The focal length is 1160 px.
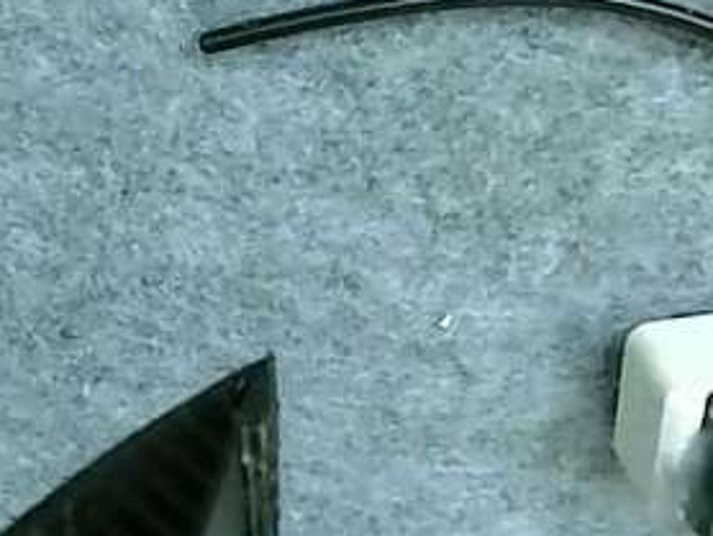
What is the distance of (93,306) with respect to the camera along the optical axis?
196mm

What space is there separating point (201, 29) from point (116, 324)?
0.055 metres

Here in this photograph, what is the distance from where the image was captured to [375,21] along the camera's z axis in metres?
0.172

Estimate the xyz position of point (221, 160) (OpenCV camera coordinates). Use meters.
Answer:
(-0.021, -0.017, 0.183)

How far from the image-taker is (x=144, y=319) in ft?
0.646

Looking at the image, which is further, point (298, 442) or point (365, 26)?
point (298, 442)

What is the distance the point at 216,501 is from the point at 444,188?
0.288 ft

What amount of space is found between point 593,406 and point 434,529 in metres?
0.040

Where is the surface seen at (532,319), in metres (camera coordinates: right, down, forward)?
(0.030, 0.009, 0.198)

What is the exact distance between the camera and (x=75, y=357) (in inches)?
7.90

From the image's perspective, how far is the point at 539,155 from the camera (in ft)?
0.601

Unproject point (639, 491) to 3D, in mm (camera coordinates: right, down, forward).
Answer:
(48, 38, 197)

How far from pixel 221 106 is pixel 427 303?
1.91 inches

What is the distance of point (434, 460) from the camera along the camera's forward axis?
0.213 m

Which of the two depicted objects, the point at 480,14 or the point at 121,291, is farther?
the point at 121,291

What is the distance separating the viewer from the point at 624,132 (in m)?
0.181

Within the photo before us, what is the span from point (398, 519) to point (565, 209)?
0.070m

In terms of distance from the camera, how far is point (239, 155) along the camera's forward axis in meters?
0.183

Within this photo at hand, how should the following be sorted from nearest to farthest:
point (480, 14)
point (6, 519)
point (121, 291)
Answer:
point (480, 14) → point (121, 291) → point (6, 519)

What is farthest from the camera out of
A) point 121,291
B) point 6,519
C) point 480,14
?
point 6,519

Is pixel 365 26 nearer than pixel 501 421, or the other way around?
pixel 365 26

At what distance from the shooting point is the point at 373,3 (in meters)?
0.169

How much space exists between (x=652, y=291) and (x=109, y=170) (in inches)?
3.63
